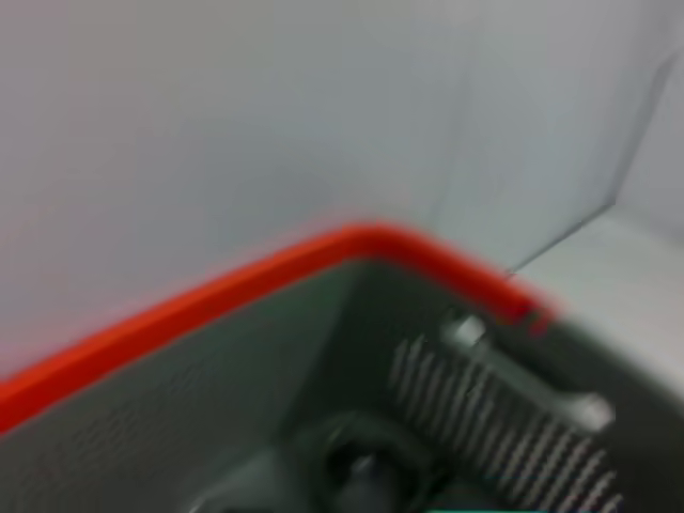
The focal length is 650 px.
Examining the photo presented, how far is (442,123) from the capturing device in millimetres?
462

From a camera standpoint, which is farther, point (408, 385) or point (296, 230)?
point (408, 385)

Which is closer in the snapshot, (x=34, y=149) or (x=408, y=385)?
(x=34, y=149)

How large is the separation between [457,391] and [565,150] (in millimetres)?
320

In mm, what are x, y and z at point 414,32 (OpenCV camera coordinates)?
(47, -136, 389)

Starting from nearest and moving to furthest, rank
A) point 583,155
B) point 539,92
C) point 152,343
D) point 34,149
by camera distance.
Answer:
1. point 34,149
2. point 152,343
3. point 539,92
4. point 583,155

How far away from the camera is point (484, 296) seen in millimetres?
406

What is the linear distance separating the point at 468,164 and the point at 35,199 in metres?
0.342

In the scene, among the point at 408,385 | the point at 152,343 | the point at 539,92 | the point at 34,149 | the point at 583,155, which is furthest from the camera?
the point at 583,155

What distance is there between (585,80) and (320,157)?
0.334m

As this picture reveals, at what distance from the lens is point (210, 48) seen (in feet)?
0.969

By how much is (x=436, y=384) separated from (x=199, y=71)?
0.265 metres

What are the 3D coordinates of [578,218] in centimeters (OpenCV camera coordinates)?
(28.9, -5.0, 77.9)

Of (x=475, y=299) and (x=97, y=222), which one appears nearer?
(x=97, y=222)

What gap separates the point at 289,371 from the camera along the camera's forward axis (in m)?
0.461

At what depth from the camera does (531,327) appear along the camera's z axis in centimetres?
38.9

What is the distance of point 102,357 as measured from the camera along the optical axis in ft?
1.086

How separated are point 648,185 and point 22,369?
0.697 meters

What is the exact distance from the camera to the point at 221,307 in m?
0.377

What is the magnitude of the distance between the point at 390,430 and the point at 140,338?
0.758ft

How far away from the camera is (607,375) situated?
0.359 meters

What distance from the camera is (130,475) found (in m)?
0.397

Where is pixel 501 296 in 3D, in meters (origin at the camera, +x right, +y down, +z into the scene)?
(0.103, 0.022, 0.404)
